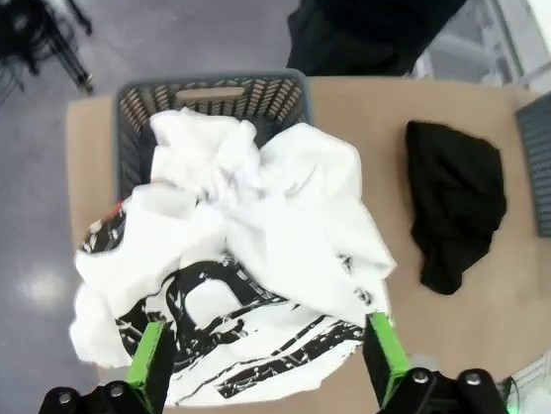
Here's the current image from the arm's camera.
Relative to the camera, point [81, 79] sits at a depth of 1197mm.
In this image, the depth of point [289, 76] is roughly 399mm.
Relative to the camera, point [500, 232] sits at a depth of 584mm.
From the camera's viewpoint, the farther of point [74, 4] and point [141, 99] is point [74, 4].
